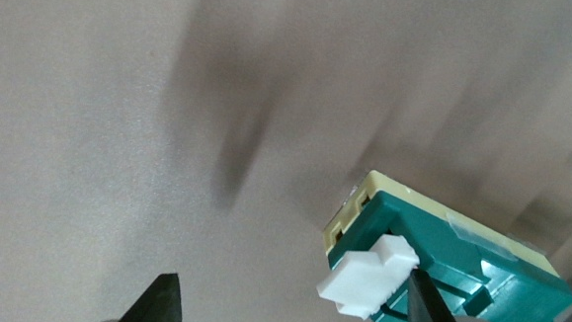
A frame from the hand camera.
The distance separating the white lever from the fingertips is 36mm.
